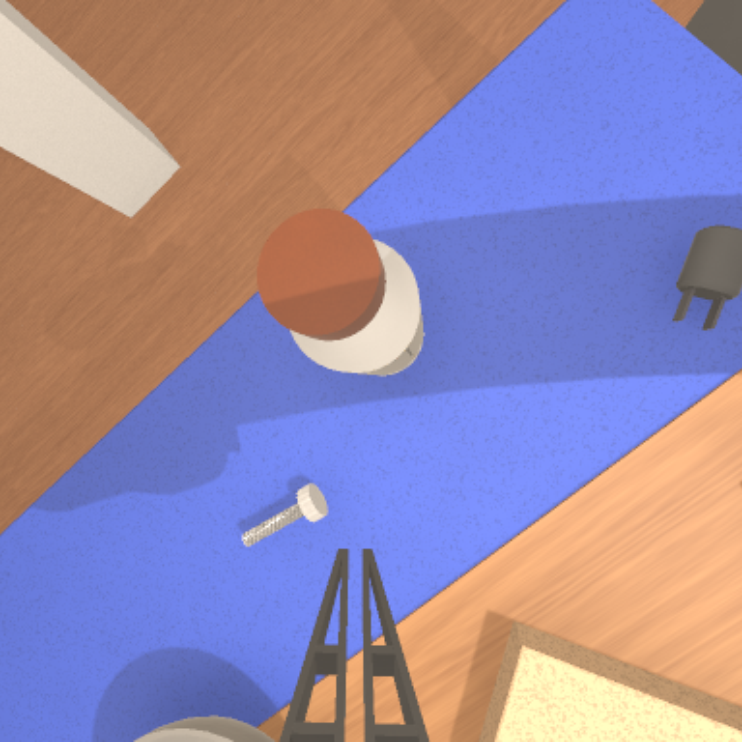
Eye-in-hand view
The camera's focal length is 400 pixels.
Query: Is the bottle on the gripper's line, within 30 millimeters? Reply YES or NO.
Result: NO
Query: left or right to line up w/ the spot at (x=223, y=474)?
Result: Left
Query: Robot, how far forward along the approach axis is the charger from your fingertips? No need to be exact.
Result: 109 millimeters
